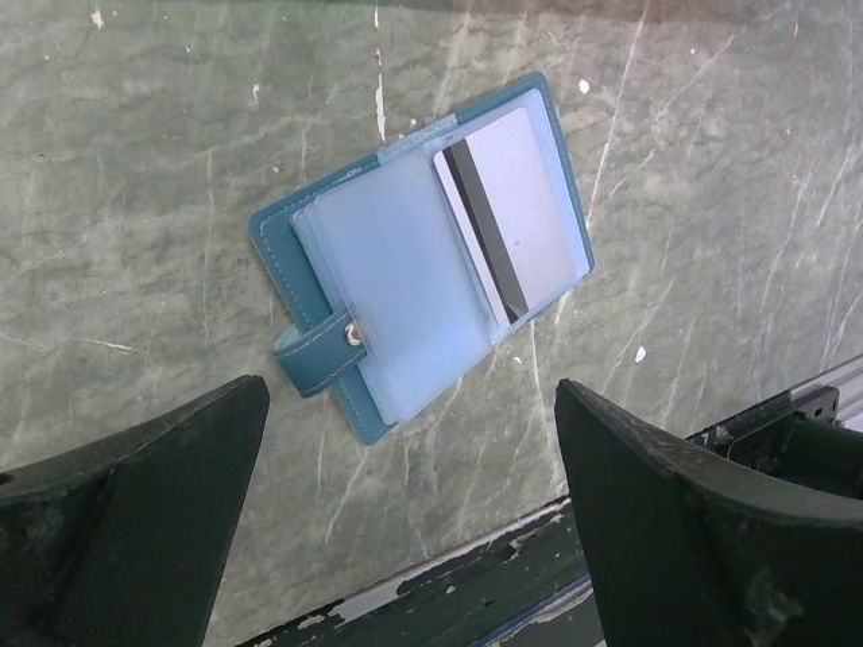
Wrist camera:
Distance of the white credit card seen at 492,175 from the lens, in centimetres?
22.8
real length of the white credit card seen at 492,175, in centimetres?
8.7
